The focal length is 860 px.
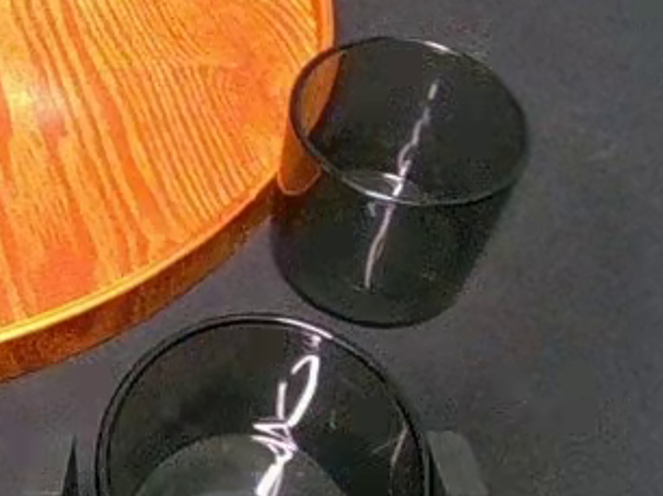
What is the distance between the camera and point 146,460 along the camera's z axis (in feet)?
0.635

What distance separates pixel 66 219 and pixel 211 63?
0.292 ft

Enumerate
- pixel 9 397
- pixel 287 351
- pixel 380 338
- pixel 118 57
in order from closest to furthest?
pixel 287 351, pixel 9 397, pixel 380 338, pixel 118 57

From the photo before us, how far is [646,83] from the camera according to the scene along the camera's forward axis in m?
0.345

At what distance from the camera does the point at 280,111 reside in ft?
0.992

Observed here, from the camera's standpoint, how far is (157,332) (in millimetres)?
245

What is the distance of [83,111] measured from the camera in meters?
0.290

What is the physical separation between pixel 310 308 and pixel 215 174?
0.188 ft

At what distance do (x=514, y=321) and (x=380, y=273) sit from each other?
0.052 meters

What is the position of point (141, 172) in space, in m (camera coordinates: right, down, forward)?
(-0.063, -0.025, 0.277)

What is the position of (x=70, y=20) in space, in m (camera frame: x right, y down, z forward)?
(-0.101, -0.089, 0.319)

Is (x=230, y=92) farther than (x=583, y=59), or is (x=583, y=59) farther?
(x=583, y=59)

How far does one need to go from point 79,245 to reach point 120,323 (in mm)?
33

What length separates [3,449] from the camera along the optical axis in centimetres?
21.6

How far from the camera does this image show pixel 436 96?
0.265 meters

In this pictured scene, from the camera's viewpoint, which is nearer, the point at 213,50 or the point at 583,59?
the point at 213,50

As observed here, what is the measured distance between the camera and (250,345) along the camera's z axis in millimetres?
192

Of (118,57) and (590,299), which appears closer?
(590,299)

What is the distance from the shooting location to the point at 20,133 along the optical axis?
0.921ft

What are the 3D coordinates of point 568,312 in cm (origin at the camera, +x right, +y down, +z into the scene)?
(7.1, 1.9, 27.0)

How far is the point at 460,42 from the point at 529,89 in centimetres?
3.5

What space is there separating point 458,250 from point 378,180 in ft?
0.204

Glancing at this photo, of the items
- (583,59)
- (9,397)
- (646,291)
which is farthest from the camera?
(583,59)
